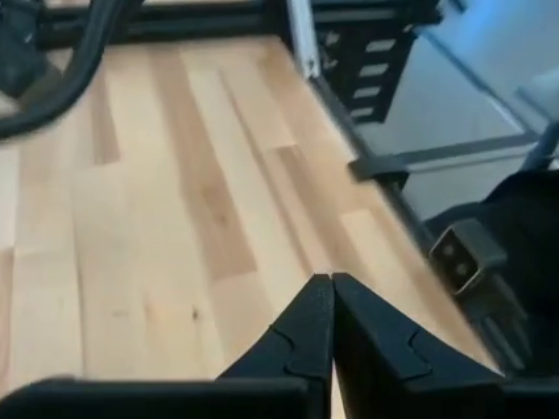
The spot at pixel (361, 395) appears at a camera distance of 0.076 metres.
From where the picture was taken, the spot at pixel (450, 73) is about 2.248 metres away.
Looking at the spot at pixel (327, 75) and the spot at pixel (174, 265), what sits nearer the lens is the spot at pixel (174, 265).
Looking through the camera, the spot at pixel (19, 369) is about 0.278 metres away.
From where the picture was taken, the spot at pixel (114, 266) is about 0.336 metres away.
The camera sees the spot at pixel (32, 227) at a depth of 0.353 metres.
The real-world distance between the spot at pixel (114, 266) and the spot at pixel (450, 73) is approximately 2.311 metres.
